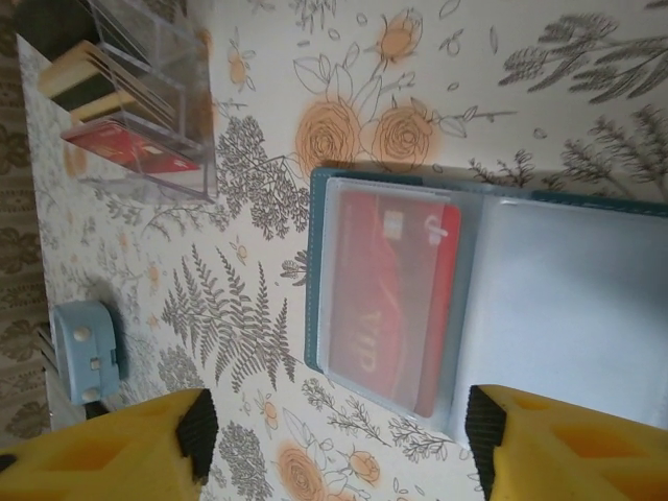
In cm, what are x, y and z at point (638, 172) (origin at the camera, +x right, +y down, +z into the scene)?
(8.7, -2.2, 11.7)

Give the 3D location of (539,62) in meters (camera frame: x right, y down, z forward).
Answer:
(0.065, -0.060, 0.129)

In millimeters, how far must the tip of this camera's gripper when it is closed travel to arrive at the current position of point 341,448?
141

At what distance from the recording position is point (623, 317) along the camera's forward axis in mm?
115

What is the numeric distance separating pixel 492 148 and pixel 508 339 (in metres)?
0.066

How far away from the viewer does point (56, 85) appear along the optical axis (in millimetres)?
240

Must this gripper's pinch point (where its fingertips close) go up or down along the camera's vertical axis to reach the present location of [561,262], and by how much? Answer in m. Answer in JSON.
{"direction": "up", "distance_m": 0.032}

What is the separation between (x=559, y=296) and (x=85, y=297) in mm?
482

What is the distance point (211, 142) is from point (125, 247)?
16.9 centimetres

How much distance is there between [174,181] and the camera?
0.244m

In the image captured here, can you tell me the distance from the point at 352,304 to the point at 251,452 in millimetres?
162

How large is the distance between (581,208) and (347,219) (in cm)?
8.7

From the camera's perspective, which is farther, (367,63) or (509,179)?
(367,63)

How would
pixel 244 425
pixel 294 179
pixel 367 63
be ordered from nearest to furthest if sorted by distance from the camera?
1. pixel 367 63
2. pixel 294 179
3. pixel 244 425

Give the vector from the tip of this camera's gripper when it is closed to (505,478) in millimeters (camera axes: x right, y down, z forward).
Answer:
(30, 7, -19)

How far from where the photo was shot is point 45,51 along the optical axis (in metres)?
0.245

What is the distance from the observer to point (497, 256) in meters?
0.137

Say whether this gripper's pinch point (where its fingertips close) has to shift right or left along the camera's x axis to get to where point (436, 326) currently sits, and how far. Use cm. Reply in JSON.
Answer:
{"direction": "right", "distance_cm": 3.7}

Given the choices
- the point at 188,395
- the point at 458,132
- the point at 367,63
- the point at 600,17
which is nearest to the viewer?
the point at 188,395

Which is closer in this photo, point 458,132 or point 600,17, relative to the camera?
point 600,17

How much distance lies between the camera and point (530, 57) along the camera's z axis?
5.14 inches

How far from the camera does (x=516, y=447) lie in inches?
2.77

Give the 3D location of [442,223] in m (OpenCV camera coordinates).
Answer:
(0.038, -0.010, 0.148)

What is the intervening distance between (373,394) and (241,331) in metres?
0.111

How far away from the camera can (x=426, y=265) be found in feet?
0.505

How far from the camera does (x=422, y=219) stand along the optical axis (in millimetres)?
152
